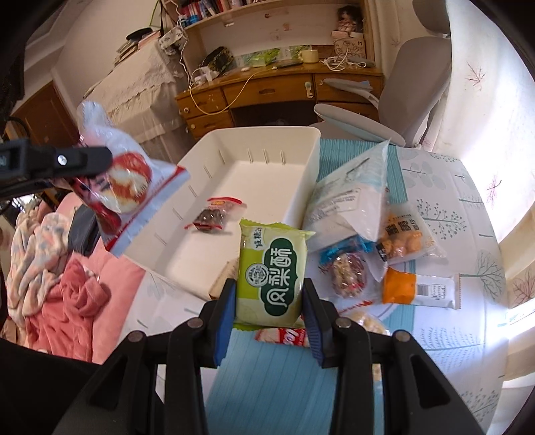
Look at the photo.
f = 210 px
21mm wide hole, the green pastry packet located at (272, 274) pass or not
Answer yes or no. no
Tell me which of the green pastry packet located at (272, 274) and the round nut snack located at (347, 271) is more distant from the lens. round nut snack
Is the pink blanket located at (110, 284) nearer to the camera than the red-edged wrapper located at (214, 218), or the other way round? red-edged wrapper
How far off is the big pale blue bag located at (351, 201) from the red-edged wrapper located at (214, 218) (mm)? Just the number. 225
